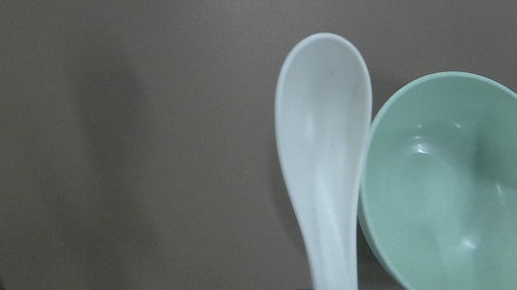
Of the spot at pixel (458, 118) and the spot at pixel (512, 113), the spot at pixel (512, 113) is higher.
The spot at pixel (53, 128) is 0.0 centimetres above the tabletop.
